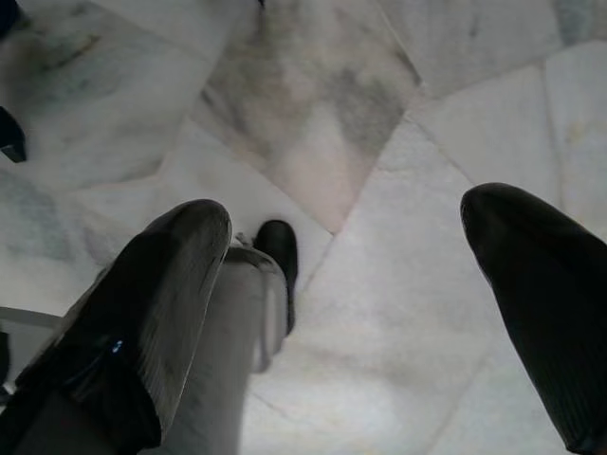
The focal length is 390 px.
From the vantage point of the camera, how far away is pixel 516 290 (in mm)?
80

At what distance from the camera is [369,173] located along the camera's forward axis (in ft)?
2.05

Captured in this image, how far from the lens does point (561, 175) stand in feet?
2.06

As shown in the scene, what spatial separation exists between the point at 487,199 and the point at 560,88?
2.230 ft

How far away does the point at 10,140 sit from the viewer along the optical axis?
0.59 m

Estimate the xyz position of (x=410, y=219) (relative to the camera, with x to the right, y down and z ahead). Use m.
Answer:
(0.174, -0.005, 0.630)

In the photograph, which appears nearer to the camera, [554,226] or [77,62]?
[554,226]

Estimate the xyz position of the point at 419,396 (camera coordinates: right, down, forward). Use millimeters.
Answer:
(197, 298, 652)

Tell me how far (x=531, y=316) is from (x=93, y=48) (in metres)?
0.74

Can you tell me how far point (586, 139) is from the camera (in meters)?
0.62

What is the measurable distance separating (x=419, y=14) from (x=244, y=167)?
1.234 feet

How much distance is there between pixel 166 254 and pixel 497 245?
0.07 m

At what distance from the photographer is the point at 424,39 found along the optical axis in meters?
0.62

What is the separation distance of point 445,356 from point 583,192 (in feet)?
1.17

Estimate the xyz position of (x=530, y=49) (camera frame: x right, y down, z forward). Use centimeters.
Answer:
(36.6, -28.1, 61.7)

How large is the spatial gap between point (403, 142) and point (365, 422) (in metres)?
0.48

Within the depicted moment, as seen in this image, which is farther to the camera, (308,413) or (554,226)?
(308,413)

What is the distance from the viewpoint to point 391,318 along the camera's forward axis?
2.102 ft

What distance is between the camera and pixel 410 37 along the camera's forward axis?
61.6cm

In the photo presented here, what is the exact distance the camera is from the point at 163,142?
622 millimetres
